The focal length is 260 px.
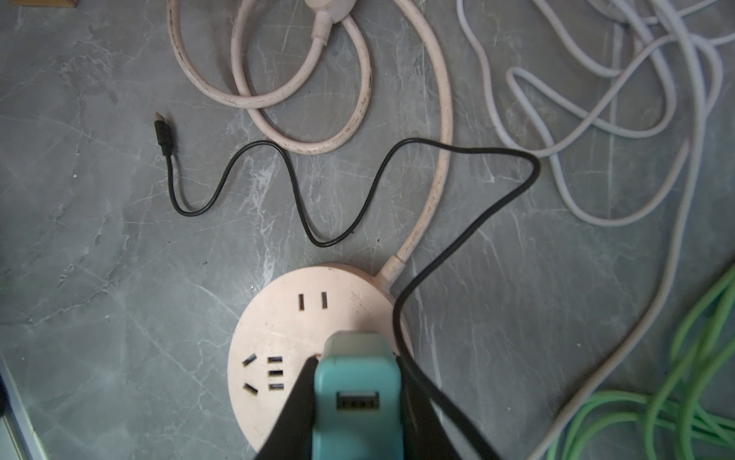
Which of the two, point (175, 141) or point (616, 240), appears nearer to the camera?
point (616, 240)

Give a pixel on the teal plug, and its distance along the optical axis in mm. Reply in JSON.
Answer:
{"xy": [356, 381], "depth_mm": 75}

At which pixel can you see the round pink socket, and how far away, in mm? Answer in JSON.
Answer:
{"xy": [286, 330], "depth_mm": 138}

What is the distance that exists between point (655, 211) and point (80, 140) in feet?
1.301

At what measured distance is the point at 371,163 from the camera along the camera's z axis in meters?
0.172

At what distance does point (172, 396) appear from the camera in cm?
17.2

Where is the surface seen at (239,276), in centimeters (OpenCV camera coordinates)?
(-8.0, 3.5, 17.4)

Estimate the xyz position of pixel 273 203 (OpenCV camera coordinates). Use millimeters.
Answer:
(-58, -12, 177)

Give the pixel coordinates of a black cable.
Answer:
(290, 170)

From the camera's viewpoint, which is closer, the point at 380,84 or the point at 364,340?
the point at 364,340

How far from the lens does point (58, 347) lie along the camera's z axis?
0.186 m

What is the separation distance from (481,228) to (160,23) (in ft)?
0.921

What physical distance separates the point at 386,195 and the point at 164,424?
0.203 metres

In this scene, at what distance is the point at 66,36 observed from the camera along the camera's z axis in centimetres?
21.4

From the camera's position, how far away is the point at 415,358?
6.13 inches

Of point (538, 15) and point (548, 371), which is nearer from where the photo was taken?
point (548, 371)

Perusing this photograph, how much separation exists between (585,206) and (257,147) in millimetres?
213

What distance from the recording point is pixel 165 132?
18.6 cm

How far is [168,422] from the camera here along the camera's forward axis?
170mm

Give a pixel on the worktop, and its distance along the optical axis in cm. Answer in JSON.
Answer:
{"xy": [119, 278], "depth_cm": 18.5}

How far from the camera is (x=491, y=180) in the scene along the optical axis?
161mm
